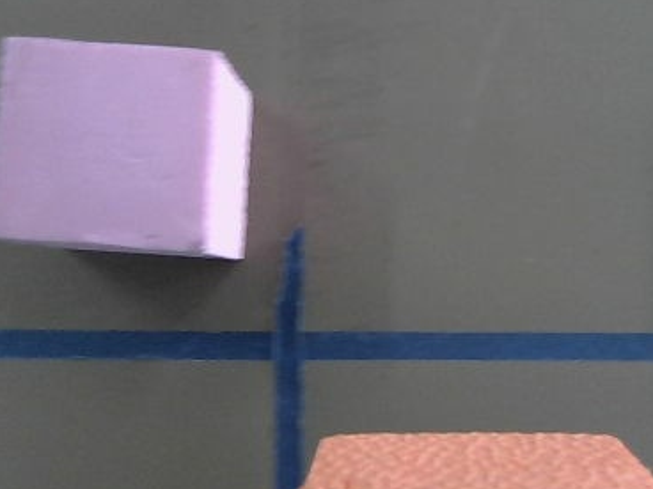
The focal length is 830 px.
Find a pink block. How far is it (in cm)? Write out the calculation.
Position in the image: (121, 140)
Endpoints: (112, 248), (126, 45)
Size in the image = √((126 - 112)² + (248 - 45)²) = 203 px
Physical size ≈ 5.9 cm
Distance = focal length · physical size / size in the image = 830 · 5.9 / 203 = 24.1 cm
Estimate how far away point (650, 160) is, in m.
0.306
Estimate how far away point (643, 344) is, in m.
0.294
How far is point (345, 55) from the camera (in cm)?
30.6
